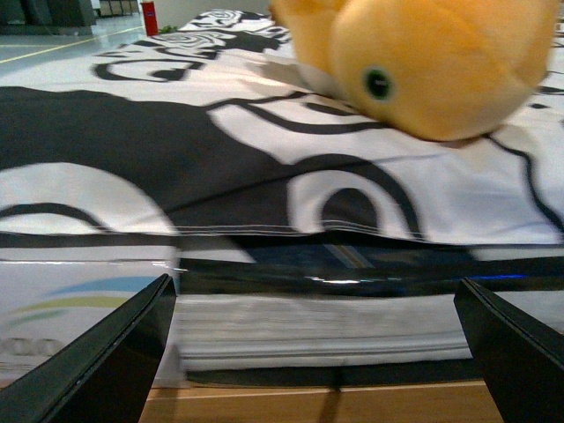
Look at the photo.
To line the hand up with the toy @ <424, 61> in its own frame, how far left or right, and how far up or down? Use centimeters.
Right: 5.6 centimeters; up: 5.1 centimeters.
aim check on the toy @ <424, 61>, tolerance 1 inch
No.
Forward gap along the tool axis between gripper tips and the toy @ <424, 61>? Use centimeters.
9.6 centimeters.
